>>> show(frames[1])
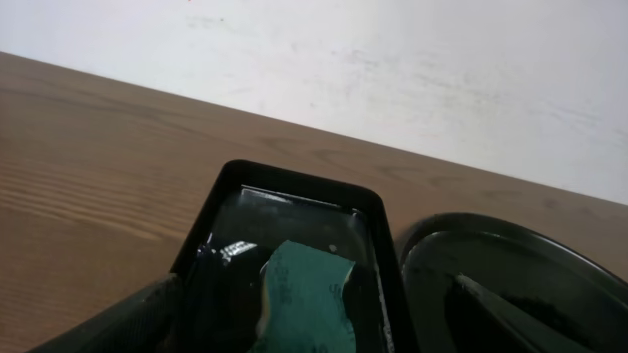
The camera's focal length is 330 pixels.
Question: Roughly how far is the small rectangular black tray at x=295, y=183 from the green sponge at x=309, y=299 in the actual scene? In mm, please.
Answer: approximately 152mm

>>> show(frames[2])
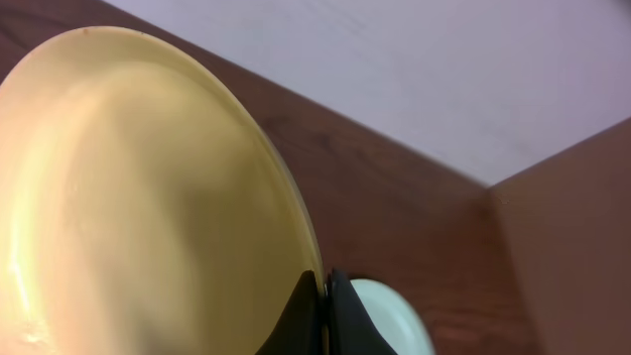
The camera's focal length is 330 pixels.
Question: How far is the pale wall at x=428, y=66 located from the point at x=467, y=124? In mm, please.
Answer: approximately 165mm

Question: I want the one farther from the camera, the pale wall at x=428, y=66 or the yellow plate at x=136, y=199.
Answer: the pale wall

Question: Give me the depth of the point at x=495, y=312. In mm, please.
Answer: approximately 556mm

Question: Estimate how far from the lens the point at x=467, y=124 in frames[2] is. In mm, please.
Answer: approximately 596mm

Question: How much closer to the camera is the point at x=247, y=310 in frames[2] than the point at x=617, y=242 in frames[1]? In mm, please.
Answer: 415mm

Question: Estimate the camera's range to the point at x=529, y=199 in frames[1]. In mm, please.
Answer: approximately 583mm

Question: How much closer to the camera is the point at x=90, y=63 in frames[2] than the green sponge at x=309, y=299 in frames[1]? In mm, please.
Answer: 127mm

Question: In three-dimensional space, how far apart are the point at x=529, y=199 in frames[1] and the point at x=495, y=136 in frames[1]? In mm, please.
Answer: approximately 129mm

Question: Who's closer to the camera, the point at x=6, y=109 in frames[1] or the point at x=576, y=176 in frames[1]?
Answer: the point at x=6, y=109 in frames[1]

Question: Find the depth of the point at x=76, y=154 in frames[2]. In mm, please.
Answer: approximately 135mm

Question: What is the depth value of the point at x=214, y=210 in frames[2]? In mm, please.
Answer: approximately 123mm

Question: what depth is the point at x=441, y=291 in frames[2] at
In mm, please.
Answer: approximately 512mm

